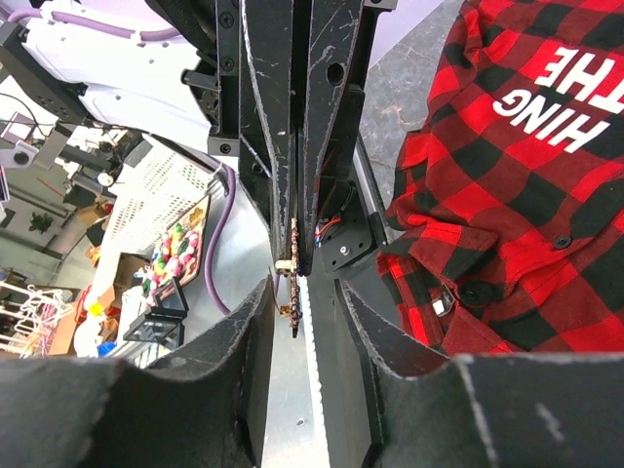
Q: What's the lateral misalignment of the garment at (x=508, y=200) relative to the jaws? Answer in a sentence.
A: I need to move sideways to line up with the garment at (x=508, y=200), and the move is 17.1 centimetres to the right.
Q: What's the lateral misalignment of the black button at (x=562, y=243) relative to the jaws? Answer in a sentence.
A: I need to move sideways to line up with the black button at (x=562, y=243), and the move is 18.8 centimetres to the right.
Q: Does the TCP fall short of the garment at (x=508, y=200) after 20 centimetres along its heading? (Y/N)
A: N.
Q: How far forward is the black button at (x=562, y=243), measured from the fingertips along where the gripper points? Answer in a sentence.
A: The along-axis distance from the fingertips to the black button at (x=562, y=243) works out to 9.4 centimetres.
